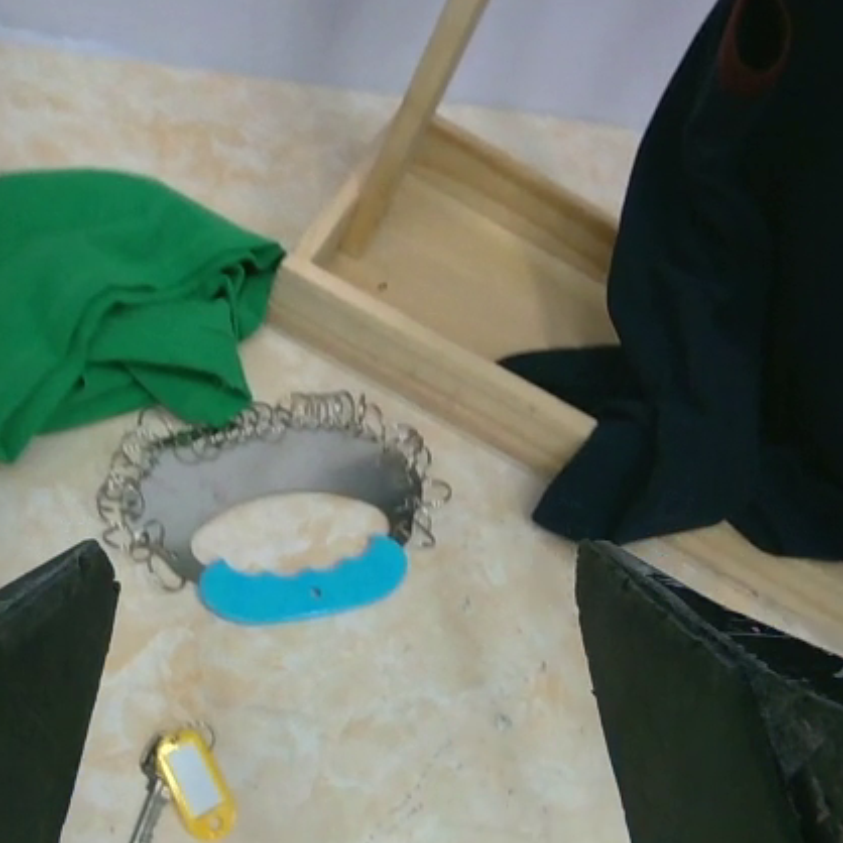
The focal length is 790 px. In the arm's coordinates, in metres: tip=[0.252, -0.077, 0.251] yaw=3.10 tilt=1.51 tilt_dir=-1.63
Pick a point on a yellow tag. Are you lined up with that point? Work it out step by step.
Yellow tag: pixel (184, 761)
Spot straight below the gripper: (186, 825)
Error right in the image ≈ -0.005 m
Error up in the image ≈ 0.025 m
Image right, in the arm's axes = (cos(yaw), sin(yaw)) = (cos(3.10), sin(3.10)) = (-0.999, 0.042)
Image up, in the arm's axes = (-sin(yaw), cos(yaw)) = (-0.042, -0.999)
Move = error right × image right + error up × image up = -0.005 × (-0.999, 0.042) + 0.025 × (-0.042, -0.999) = (0.004, -0.025) m
New position = tip + move = (0.252, -0.077) + (0.004, -0.025) = (0.256, -0.102) m
Length of the move = √(0.004² + (-0.025)²) = 0.025 m
Lined up (within 0.02 m)? 0.025 ≥ 0.02, so no
